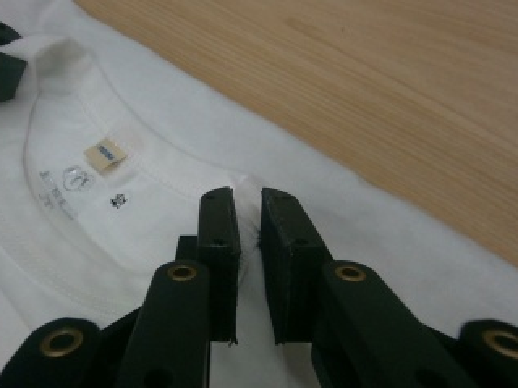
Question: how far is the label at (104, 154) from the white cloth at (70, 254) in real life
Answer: 46 millimetres

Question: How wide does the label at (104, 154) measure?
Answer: 12 millimetres

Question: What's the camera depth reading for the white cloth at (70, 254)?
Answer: 104 millimetres

